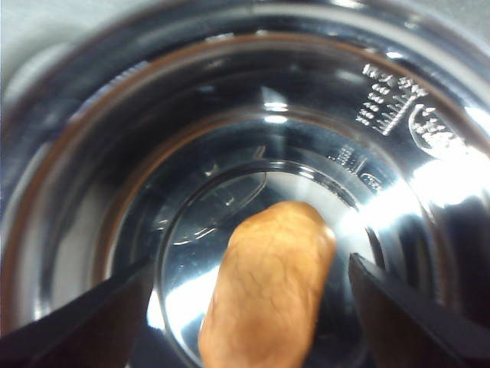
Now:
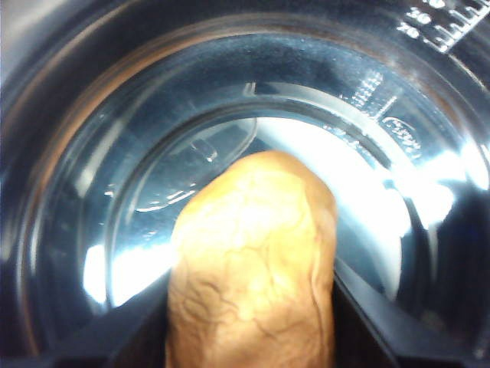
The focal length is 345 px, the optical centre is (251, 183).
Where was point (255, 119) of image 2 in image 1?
[265, 173]
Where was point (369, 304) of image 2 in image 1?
on the gripper
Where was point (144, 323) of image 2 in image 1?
on the gripper
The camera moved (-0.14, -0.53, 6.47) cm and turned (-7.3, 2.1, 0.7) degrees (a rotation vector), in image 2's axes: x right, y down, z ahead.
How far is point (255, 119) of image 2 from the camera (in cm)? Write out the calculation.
Match in image 1: (265, 173)
Lens distortion: small
Without the rotation = (265, 173) rotated by (7.3, -2.1, -0.7) degrees = (252, 129)
Parallax in y = 129 - 119 = 10 px
Pixels from centre = 129 - 183 = -54 px
Depth = (focal length * move down - pixels from centre * move ahead) / parallax = (345 * (-0.53) - (-54) * 6.47) / 10 = (-182.85 - (-349.38)) / 10 = 166.53 / 10 = 16.7 cm
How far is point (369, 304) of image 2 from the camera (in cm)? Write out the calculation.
Match in image 1: it moves with the camera, so can't triangulate
Depth ~ 8.8 cm
